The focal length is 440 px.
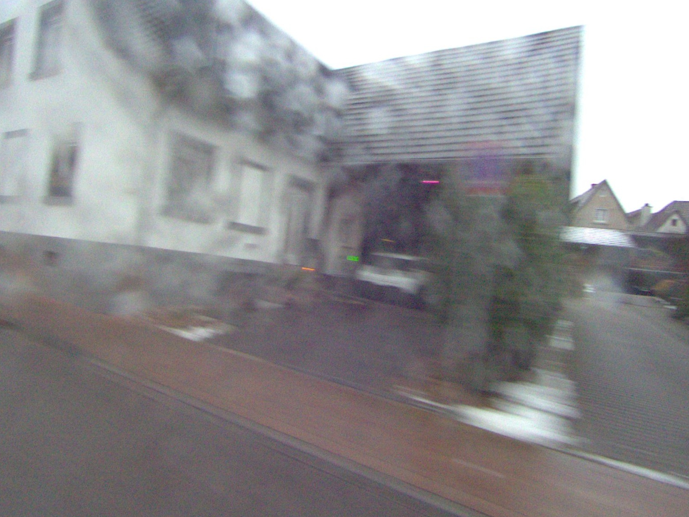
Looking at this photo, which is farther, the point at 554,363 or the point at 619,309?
the point at 619,309

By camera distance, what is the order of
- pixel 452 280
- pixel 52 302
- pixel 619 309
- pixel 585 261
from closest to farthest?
pixel 452 280 → pixel 52 302 → pixel 619 309 → pixel 585 261

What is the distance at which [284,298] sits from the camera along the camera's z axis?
11019mm

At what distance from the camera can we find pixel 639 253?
42.1 meters

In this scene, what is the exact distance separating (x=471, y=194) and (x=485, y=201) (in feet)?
0.79

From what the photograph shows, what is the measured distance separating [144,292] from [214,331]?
5.65ft

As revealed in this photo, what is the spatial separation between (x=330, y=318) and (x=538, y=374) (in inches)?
177

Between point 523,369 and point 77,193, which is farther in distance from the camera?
point 77,193

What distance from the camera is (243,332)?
786 centimetres

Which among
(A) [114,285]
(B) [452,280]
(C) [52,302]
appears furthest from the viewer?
(C) [52,302]

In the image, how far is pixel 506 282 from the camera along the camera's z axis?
4.88 metres

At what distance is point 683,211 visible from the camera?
49136 millimetres

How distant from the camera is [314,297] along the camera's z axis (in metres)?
11.7

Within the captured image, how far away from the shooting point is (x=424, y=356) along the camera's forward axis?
7.35m

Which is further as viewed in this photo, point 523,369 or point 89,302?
point 89,302

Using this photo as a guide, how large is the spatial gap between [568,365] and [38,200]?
11370 mm

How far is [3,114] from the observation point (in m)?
10.7

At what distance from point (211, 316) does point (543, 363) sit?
600 centimetres

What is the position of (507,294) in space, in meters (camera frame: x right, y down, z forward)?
(1.79, 0.39, 4.86)

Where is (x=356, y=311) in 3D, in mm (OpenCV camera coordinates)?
(280, 1256, 10655)

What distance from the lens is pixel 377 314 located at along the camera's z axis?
34.6 feet

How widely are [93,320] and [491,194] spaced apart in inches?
269

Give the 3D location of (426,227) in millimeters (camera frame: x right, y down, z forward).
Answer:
(3824, -1365, 20658)
